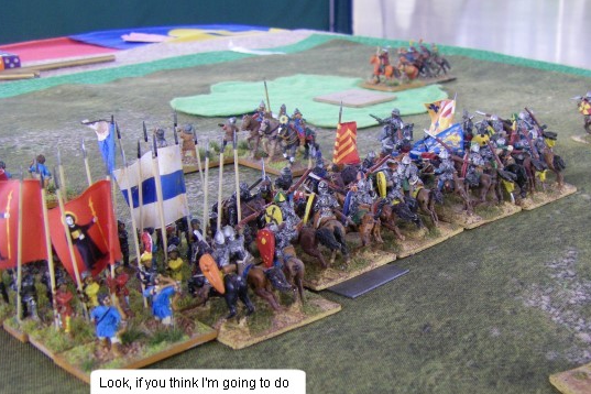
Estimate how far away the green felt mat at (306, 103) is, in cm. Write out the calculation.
Edge pixels: (172, 98), (446, 97)
Physical size ~ 18.6 cm
Size in the image = sqrt((446 - 172)**2 + (98 - 97)**2) = 274 px
Focal length ~ 870 px
Depth = focal length * physical size / size in the image = 870 * 18.6 / 274 = 59.1 cm
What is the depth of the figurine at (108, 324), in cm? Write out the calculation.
Edge pixels: (101, 294), (117, 354)
Physical size ~ 1.8 cm
Size in the image = sqrt((117 - 101)**2 + (354 - 294)**2) = 62 px
Depth = focal length * physical size / size in the image = 870 * 1.8 / 62 = 25.3 cm
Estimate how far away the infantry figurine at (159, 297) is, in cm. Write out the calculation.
Edge pixels: (160, 276), (160, 323)
Physical size ~ 1.4 cm
Size in the image = 323 - 276 = 47 px
Depth = focal length * physical size / size in the image = 870 * 1.4 / 47 = 25.9 cm
